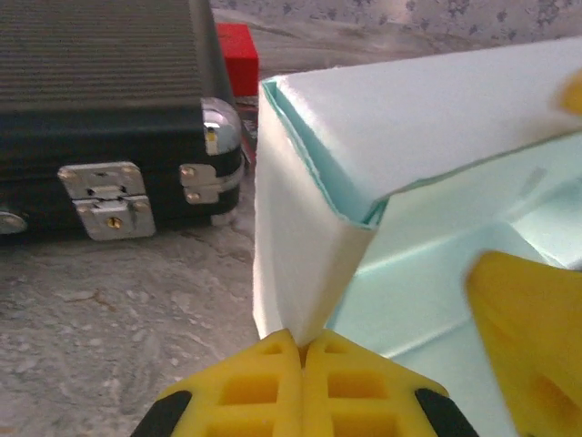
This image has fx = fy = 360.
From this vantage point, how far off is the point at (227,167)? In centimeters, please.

14 centimeters.

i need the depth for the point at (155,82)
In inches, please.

6 inches.

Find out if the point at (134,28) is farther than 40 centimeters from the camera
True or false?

False.

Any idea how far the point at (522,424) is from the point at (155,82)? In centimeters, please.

16 centimeters.

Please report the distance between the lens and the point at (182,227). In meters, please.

0.17 meters.

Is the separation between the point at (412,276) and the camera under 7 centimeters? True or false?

False.

